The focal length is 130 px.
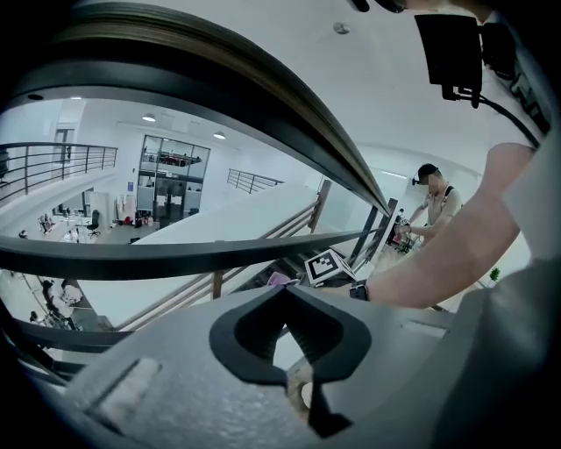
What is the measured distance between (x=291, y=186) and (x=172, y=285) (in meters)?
2.42

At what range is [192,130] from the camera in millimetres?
4570

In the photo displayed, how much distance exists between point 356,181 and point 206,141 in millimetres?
7676

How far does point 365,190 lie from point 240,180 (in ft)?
19.67

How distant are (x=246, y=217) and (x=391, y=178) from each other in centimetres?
417.2

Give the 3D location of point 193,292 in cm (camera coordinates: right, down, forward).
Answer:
(-135.0, 109.3, 164.0)

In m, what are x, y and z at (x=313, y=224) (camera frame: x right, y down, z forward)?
(0.695, 0.078, 2.915)

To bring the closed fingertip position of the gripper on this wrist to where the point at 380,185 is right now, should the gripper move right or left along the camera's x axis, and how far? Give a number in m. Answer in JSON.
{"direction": "right", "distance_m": 2.993}

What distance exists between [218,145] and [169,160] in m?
2.61

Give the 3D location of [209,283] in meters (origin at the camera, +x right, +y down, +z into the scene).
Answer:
(-1.122, 0.981, 1.790)

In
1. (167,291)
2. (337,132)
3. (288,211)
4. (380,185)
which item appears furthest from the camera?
(380,185)

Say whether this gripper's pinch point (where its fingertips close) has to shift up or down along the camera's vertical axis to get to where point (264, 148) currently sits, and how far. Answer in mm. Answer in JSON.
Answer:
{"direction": "up", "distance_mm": 2919}

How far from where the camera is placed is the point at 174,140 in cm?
475.2

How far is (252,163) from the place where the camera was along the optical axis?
539.1cm

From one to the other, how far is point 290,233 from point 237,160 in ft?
19.33

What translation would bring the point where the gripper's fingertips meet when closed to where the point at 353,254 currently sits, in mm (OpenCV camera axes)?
(460, 172, 684)

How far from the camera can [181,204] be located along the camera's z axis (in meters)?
6.05

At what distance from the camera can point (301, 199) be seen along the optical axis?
8.294 feet

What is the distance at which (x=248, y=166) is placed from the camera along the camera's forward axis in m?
5.63

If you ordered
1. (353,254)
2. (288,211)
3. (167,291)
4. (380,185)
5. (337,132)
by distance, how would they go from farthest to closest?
(380,185), (288,211), (167,291), (353,254), (337,132)

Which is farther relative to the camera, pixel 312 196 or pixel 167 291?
pixel 312 196

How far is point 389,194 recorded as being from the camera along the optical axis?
3.26m

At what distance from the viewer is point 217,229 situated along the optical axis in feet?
5.49

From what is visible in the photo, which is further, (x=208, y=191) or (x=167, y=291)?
(x=208, y=191)

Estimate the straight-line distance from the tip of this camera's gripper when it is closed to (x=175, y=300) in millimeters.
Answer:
2396

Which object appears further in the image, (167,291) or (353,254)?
(167,291)

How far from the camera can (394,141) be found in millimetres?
1634
